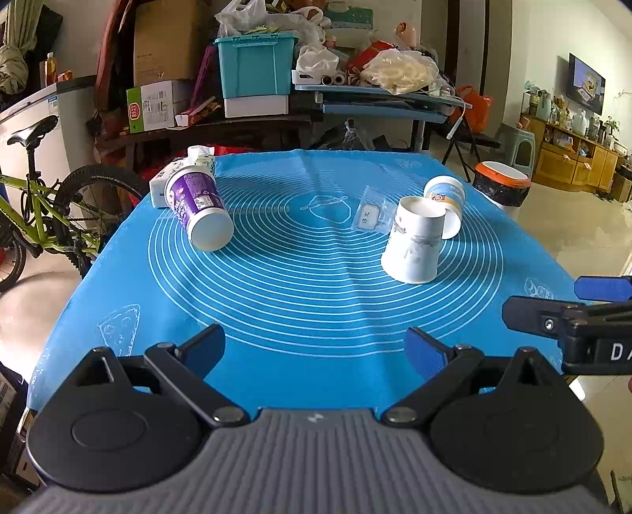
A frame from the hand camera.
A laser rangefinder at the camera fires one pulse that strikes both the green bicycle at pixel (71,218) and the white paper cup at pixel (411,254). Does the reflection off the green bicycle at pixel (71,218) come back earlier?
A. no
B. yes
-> A
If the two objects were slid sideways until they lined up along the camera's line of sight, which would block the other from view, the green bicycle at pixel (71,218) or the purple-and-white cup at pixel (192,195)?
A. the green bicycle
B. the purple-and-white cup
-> B
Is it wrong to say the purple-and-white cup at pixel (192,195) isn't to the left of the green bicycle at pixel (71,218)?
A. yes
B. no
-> B
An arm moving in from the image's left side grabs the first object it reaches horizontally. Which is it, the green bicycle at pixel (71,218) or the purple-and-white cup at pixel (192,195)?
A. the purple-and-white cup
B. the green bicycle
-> B
